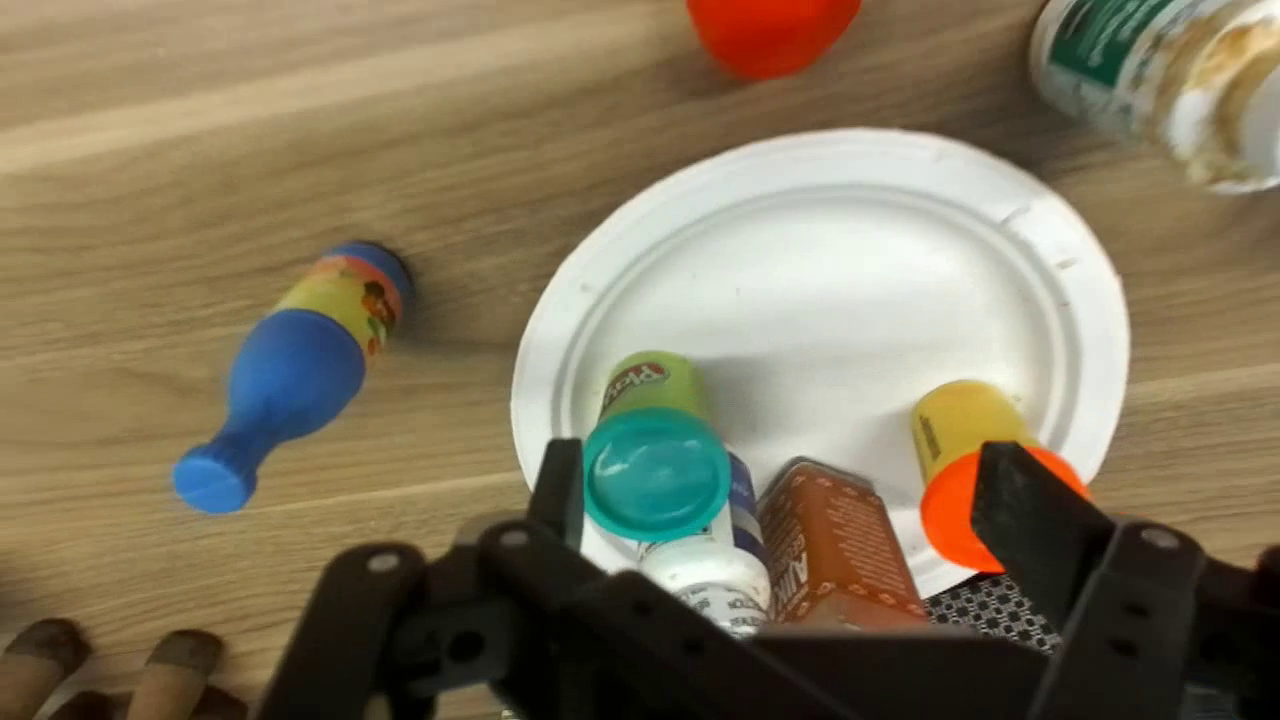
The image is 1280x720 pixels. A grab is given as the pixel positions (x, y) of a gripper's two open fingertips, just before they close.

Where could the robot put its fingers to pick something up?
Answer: [[198, 357], [349, 446]]

